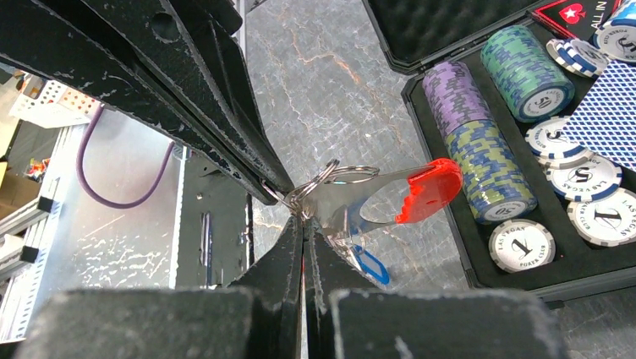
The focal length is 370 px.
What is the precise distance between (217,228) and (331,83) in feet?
0.766

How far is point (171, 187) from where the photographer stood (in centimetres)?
54.2

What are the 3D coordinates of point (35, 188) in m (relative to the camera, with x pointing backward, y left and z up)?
(-2.524, 2.015, -0.066)

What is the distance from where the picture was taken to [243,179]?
147mm

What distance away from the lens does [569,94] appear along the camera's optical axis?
25.7cm

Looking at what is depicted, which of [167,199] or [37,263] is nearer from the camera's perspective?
[167,199]

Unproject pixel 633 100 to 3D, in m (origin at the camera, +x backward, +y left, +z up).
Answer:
(-0.224, -0.190, 0.048)

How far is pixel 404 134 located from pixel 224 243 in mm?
245

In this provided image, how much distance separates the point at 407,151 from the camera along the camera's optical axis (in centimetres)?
36.8

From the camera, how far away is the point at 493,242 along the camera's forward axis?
257 millimetres

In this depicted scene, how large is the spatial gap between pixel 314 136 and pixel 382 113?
8.7 centimetres

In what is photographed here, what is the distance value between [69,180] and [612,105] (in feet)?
2.842

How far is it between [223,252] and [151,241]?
14.6 centimetres

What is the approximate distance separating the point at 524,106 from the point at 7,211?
3040 millimetres

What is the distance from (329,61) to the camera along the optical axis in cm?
48.6

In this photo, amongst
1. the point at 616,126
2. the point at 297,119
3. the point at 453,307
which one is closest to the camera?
the point at 453,307

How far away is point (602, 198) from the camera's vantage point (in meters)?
0.229

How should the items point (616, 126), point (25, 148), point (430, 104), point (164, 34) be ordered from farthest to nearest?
point (25, 148), point (430, 104), point (616, 126), point (164, 34)

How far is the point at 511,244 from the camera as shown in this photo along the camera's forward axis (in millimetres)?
251

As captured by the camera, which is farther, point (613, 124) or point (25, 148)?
point (25, 148)

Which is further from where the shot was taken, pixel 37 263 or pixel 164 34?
pixel 37 263

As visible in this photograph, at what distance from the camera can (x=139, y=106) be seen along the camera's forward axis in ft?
0.404

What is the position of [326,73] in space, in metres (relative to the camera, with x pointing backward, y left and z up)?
(-0.479, -0.011, 0.139)
